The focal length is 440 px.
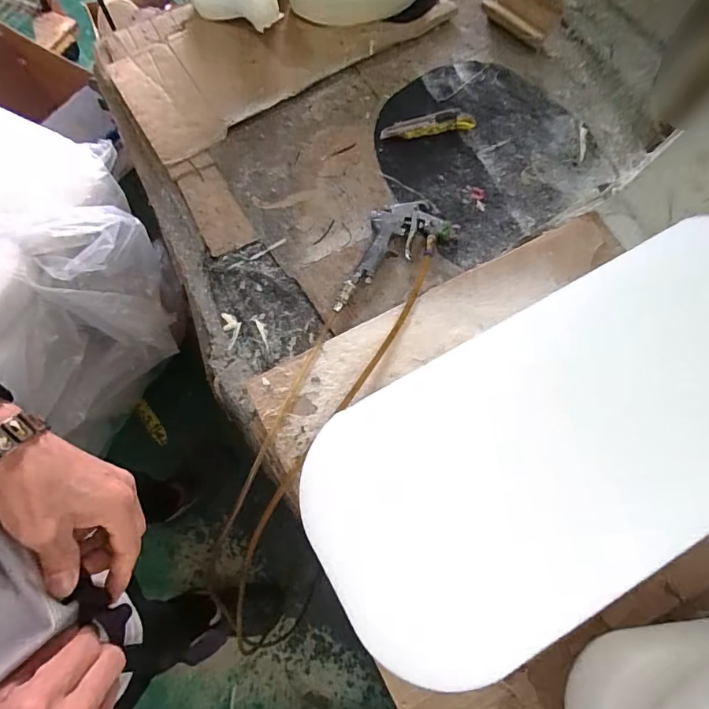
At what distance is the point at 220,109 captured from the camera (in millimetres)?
780

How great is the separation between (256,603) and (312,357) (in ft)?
2.793

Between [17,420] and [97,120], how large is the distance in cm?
149.0

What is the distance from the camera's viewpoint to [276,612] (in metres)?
1.186

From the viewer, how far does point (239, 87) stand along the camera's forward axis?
0.785 metres

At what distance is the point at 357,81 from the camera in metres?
0.810

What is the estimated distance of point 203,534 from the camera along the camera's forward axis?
127.7cm

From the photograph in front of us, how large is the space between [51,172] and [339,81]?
0.534m

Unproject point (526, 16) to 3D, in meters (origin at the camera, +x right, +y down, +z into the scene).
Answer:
(0.321, -0.626, 0.856)

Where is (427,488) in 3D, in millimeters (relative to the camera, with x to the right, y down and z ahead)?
(54, 100, 322)

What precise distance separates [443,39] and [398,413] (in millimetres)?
836

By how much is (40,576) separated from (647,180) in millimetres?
917

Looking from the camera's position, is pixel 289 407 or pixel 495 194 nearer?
pixel 289 407

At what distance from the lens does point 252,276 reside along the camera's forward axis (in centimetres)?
70.3

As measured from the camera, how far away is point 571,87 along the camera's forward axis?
834 mm

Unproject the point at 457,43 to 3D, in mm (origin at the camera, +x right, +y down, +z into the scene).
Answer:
(192, -577, 857)

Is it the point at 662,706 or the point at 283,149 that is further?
the point at 283,149

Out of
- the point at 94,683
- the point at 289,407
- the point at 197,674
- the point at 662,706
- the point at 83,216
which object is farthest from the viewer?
the point at 197,674

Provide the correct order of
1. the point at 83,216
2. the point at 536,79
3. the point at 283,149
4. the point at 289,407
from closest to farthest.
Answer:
the point at 289,407
the point at 83,216
the point at 283,149
the point at 536,79

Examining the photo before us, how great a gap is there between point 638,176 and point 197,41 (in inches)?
31.95

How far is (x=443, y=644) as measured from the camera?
0.280m

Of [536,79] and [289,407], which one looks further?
[536,79]

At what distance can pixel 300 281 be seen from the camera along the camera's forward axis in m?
0.705
